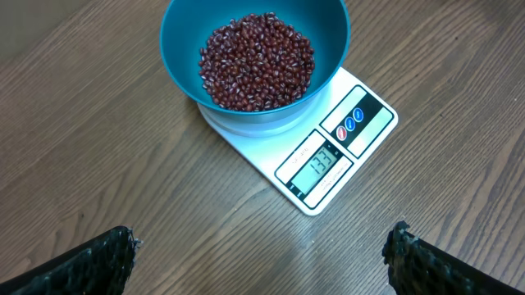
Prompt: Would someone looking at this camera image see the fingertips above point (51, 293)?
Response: Yes.

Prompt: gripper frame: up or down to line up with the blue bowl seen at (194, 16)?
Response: You'd move up.

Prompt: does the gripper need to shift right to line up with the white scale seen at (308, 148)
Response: Yes

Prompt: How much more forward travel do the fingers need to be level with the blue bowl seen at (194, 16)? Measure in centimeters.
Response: 23.2 cm from the fingertips.

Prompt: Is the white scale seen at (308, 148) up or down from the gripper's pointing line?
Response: It's down in the gripper's frame.

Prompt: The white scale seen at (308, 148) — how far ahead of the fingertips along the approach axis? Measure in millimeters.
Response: About 182 mm, forward only.

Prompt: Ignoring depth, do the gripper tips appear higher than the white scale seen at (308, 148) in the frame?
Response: No.

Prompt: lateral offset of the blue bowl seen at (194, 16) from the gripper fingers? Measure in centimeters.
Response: My estimate is 7.2 cm to the left.

